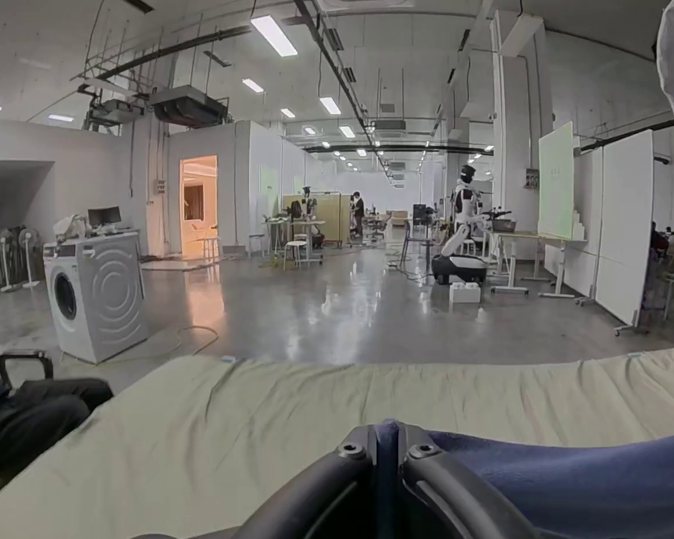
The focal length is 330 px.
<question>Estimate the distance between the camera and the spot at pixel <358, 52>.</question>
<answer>6.30 meters</answer>
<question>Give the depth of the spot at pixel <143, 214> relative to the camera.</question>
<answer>6.49 meters</answer>
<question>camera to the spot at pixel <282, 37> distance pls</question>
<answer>3.75 meters</answer>
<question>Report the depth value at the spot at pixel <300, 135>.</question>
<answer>7.74 meters</answer>
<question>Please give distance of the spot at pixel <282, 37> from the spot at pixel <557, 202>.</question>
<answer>4.21 meters</answer>
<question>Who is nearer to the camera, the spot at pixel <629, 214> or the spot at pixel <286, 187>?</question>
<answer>the spot at pixel <629, 214></answer>
